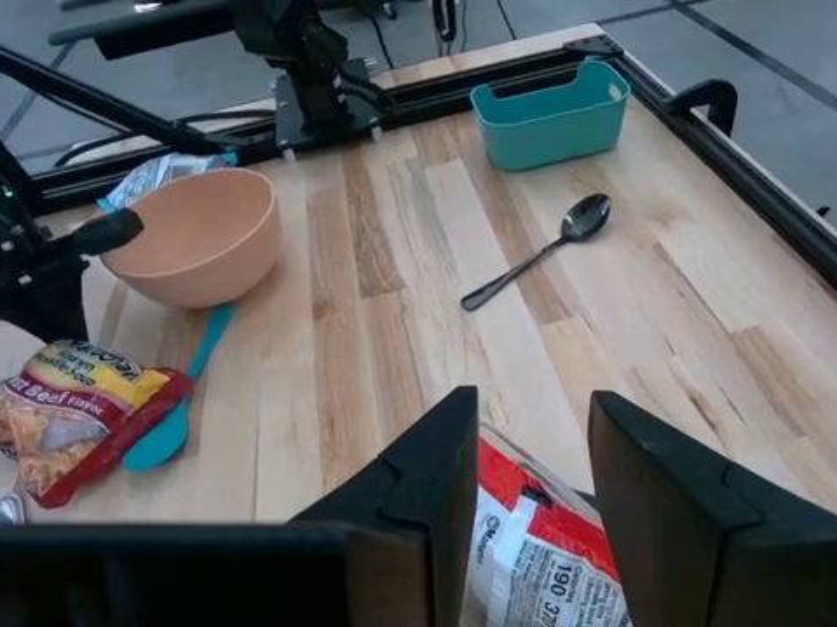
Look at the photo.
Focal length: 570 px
> If the red ramen packet near (70,411)'s image x-coordinate (increasing rightward) were mistakenly reported using the snack packet near (543,575)'s, would the value be too large or too small?
too large
> When shrinking the frame from the right edge only, which survives the crop longest, the red ramen packet near (70,411) or the snack packet near (543,575)?
the red ramen packet
> In a coordinate system for this image where y increases upward, would the snack packet near (543,575) get a higher y value than the red ramen packet near (70,411)?
no
